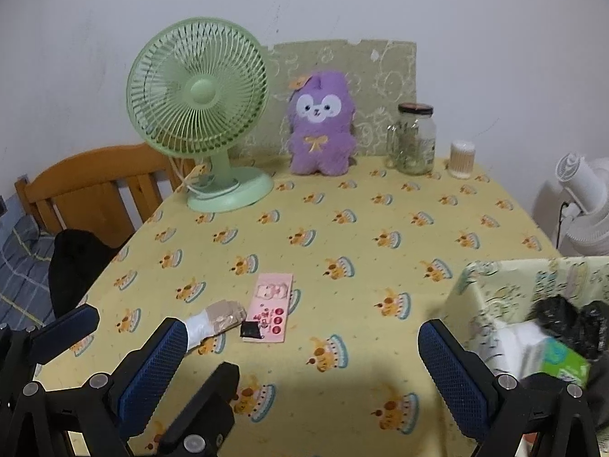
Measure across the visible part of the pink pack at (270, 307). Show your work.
Actual size ~ 4.0 cm
Opposite edges: (249, 305), (287, 310)
Size in pixels = sqrt((287 - 249)**2 + (310 - 305)**2) = 38 px
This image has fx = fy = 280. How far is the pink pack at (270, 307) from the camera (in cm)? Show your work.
Distance from the camera = focal length * actual size / size in pixels = 280 * 4.0 / 38 = 29.5 cm
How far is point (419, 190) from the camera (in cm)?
47.8
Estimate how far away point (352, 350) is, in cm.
23.8
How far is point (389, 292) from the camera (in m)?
0.290
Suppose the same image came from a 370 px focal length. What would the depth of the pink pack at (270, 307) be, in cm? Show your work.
Distance from the camera = focal length * actual size / size in pixels = 370 * 4.0 / 38 = 38.9 cm
